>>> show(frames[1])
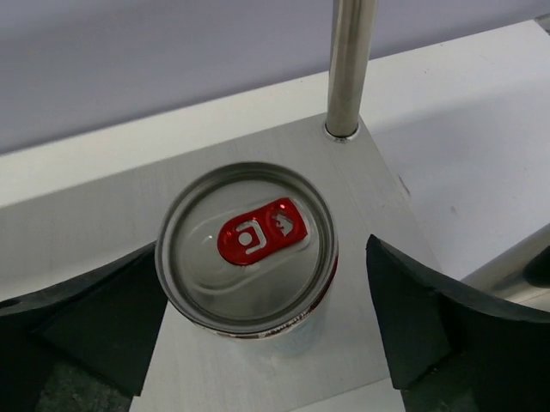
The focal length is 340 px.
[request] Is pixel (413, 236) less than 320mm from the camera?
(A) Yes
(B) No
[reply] A
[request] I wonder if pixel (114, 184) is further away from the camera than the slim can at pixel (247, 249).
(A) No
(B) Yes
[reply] B
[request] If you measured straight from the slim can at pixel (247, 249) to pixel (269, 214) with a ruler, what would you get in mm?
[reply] 12mm.
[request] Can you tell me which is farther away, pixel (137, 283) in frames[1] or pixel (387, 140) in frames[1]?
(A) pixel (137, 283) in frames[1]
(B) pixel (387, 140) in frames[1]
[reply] B
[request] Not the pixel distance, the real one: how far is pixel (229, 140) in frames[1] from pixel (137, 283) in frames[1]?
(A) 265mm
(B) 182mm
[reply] B
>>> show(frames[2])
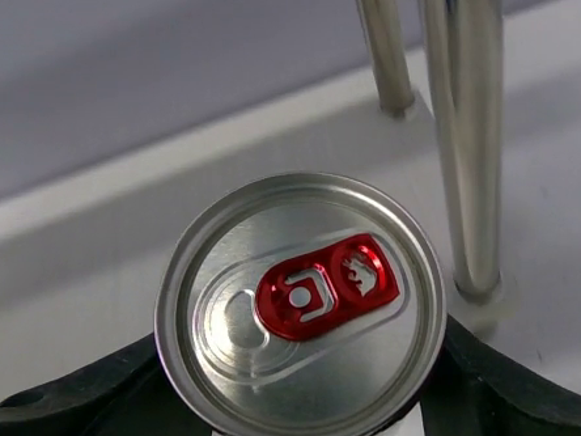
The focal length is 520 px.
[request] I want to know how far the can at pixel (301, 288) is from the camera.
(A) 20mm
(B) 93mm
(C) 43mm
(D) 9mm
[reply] B
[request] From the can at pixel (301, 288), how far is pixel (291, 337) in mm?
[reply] 9mm.
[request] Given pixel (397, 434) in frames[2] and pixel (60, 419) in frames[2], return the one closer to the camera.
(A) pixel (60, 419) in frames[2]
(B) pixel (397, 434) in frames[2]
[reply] A
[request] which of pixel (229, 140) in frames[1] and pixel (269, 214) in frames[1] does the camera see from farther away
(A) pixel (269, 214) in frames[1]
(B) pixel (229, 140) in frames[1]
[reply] B
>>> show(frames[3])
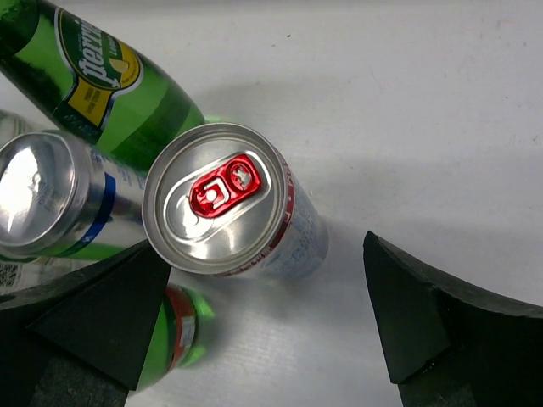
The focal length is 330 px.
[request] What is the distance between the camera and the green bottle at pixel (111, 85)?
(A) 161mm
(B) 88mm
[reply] A
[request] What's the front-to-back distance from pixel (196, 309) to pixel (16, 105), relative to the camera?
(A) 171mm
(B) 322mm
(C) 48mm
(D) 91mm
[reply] D
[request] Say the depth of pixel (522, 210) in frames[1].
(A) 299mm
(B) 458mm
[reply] A
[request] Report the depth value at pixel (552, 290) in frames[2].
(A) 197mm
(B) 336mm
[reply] B
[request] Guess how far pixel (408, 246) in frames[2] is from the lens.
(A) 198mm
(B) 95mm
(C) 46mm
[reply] B
